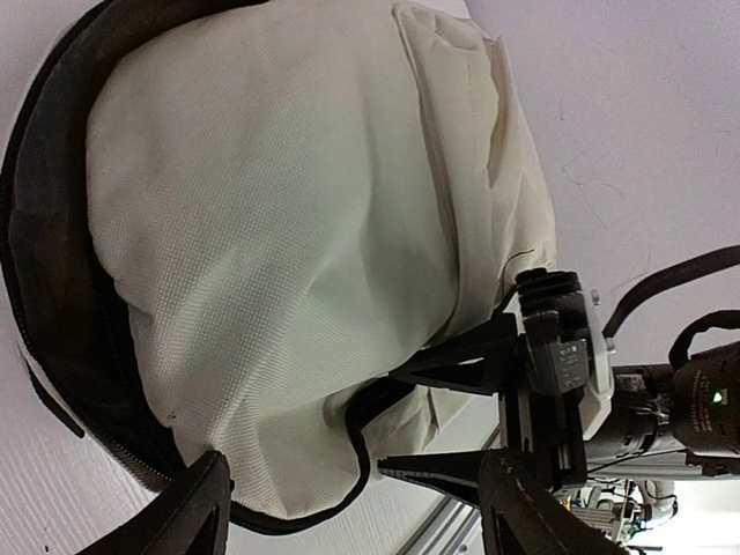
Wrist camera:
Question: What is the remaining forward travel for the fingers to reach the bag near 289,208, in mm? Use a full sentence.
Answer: Along where the gripper points, the separation between its tips and the bag near 289,208 is 67 millimetres.

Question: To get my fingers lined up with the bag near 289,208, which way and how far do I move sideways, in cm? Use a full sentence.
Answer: The left/right gap between the gripper fingers and the bag near 289,208 measures 2.5 centimetres left.

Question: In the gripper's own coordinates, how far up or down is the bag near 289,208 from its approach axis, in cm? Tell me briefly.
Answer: Go 4.9 centimetres up.

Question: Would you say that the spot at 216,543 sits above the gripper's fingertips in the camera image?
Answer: No.

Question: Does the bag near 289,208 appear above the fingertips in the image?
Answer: Yes.

